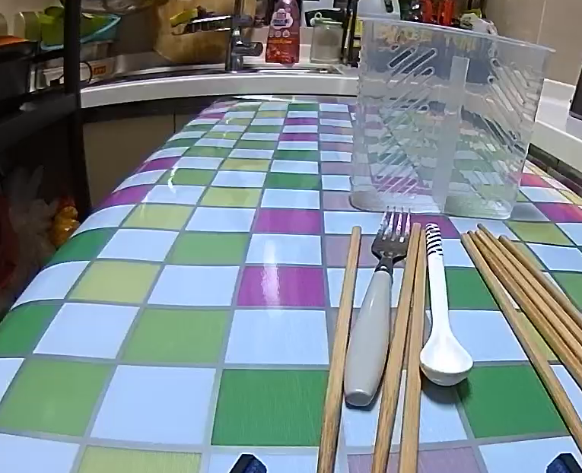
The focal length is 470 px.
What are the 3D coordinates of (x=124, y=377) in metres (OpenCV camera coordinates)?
(-0.077, 0.058, 0.193)

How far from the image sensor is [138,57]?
1.412 meters

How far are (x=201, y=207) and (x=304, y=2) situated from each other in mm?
1352

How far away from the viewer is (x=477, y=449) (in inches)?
5.98

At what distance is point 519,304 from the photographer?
0.243 metres

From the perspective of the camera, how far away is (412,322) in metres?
0.222

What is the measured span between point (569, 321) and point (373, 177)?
19.5cm

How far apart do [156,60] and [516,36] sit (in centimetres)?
106.8

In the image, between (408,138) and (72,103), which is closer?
(408,138)

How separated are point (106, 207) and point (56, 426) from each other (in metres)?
0.249

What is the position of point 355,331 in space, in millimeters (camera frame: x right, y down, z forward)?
(29, 43, 210)

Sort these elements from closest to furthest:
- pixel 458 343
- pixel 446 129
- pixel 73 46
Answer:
pixel 458 343
pixel 446 129
pixel 73 46

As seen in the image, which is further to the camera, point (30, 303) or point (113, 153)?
point (113, 153)

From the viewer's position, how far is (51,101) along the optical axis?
0.814 m

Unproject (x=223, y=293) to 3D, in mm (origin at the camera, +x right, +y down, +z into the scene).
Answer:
(-38, 30, 257)

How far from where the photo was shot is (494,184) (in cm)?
36.3

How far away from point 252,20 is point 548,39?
81.1 cm

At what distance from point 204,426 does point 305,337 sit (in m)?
0.072

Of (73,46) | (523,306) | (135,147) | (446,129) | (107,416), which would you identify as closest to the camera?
(107,416)

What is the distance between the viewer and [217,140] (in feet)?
1.924

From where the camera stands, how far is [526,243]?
0.324 m

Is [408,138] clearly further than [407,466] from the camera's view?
Yes

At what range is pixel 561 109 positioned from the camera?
873 millimetres
